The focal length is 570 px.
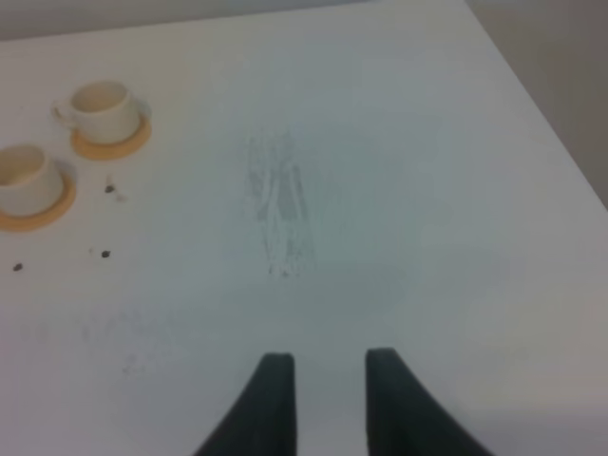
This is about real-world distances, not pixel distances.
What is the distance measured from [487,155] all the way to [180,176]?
0.889 ft

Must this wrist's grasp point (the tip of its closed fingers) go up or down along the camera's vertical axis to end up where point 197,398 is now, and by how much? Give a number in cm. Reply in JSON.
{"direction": "down", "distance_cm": 7.5}

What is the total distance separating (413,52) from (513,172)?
7.79 inches

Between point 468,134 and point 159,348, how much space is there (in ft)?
1.079

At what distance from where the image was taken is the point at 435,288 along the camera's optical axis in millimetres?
415

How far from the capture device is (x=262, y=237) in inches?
17.83

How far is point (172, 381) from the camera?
0.375m

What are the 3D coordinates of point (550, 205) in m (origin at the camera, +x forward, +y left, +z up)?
(0.464, -0.199, 0.021)

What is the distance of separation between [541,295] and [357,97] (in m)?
0.266

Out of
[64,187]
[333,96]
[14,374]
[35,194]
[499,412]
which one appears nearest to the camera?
[499,412]

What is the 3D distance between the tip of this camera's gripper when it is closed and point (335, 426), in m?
0.248

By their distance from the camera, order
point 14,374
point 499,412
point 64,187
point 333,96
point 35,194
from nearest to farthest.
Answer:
point 499,412, point 14,374, point 35,194, point 64,187, point 333,96

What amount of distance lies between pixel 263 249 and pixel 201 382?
0.380 ft

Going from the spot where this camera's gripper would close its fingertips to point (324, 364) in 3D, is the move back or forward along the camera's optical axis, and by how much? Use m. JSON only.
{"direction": "forward", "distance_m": 0.259}

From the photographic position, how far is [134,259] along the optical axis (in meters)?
0.443

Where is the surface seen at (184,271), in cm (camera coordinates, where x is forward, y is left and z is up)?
(43.4, 8.9, -3.0)

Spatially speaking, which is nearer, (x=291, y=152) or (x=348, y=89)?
(x=291, y=152)

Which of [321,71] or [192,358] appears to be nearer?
[192,358]

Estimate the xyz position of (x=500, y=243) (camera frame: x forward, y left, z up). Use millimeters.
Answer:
(440, -151, -9)

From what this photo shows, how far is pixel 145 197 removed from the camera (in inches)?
19.22

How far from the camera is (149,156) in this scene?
1.713ft

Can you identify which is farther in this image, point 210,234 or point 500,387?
point 210,234

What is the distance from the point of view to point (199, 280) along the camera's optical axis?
1.402 feet

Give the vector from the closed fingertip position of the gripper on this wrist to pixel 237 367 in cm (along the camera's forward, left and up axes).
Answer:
(26.0, 4.7, -5.9)

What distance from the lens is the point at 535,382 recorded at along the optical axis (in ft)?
1.190

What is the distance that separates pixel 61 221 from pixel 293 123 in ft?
0.734

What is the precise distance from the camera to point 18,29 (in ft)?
2.291
